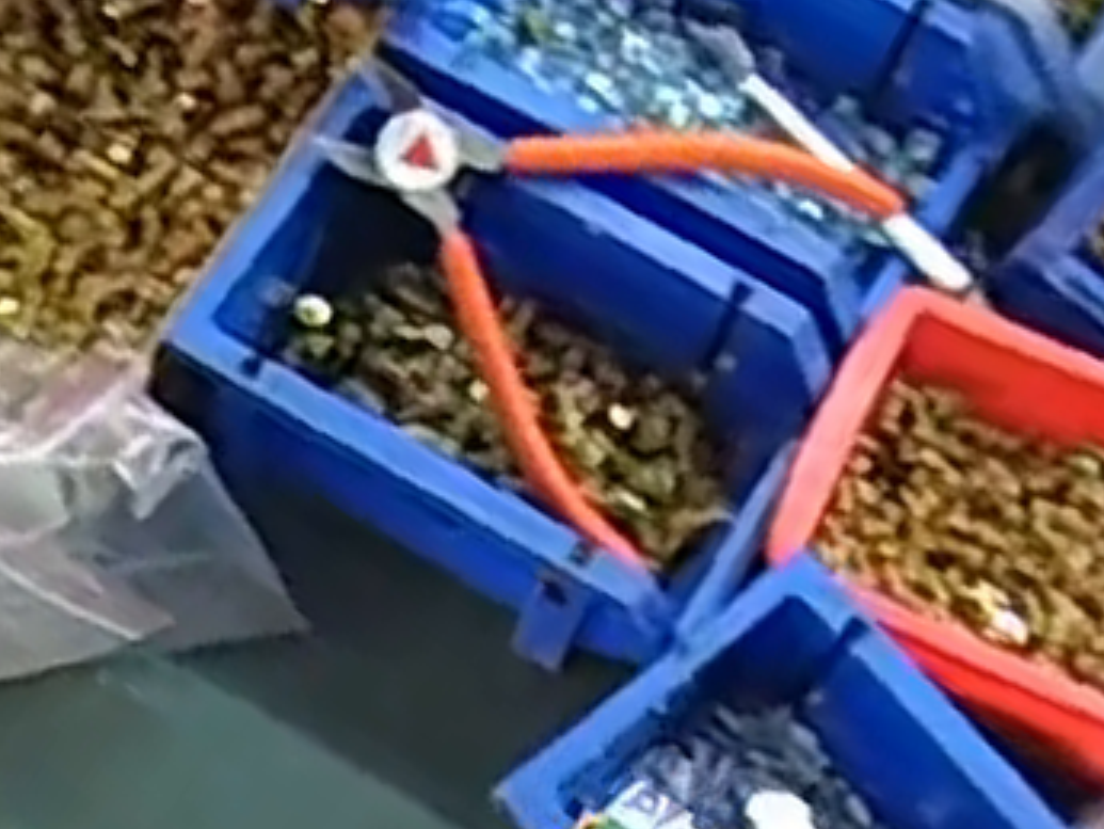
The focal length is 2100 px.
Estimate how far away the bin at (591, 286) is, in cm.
57.0
